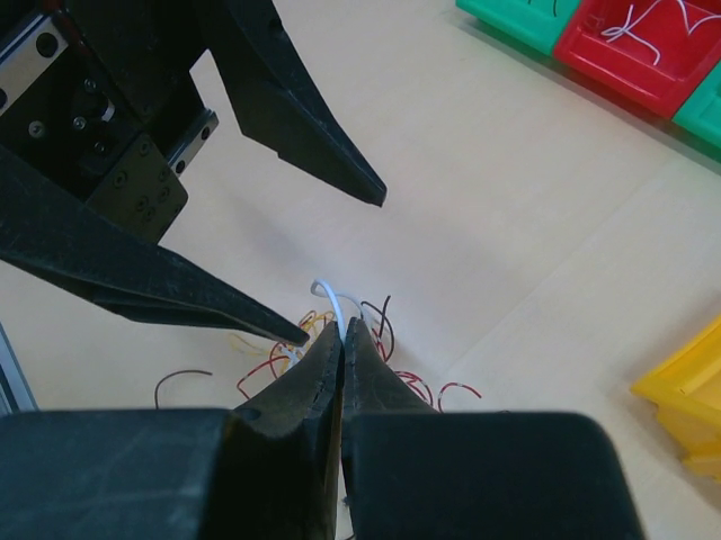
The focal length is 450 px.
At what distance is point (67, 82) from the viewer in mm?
136

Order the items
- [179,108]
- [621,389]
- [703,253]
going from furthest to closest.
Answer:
[703,253], [621,389], [179,108]

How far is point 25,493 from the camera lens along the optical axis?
1.20 inches

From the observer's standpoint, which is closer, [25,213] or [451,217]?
[25,213]

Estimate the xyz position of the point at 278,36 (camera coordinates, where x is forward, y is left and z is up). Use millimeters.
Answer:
(166, 32, 89)

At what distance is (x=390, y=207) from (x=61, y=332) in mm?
309

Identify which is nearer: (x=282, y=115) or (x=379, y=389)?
(x=379, y=389)

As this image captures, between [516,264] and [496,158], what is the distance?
0.357 ft

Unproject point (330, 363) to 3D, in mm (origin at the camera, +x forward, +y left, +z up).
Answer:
(103, 7, -21)

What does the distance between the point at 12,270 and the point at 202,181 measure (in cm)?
19.9

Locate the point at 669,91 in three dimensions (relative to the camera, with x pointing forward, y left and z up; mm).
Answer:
(356, -248, 147)

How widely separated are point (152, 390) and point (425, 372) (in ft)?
0.707

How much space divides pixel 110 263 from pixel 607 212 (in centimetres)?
36.5

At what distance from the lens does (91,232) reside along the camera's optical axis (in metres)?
0.128

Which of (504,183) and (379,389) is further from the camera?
(504,183)

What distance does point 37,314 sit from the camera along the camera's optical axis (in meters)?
0.398

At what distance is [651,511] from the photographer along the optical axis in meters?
0.272

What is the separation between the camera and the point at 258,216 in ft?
1.350

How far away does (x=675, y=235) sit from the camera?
1.139ft

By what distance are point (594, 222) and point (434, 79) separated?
0.712ft

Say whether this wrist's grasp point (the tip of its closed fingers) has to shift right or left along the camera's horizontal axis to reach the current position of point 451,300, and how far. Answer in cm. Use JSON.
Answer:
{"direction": "right", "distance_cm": 7.5}

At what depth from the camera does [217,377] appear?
0.349 m

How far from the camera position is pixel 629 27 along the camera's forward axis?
432mm

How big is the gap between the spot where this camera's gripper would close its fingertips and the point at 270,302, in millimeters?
233

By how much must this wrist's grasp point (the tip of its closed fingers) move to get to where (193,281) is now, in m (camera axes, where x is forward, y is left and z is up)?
(0.003, 0.053, 0.016)

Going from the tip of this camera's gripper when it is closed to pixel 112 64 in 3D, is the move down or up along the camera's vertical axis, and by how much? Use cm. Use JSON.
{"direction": "up", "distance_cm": 8.5}

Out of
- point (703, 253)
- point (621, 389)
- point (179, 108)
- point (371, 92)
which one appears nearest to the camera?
point (179, 108)
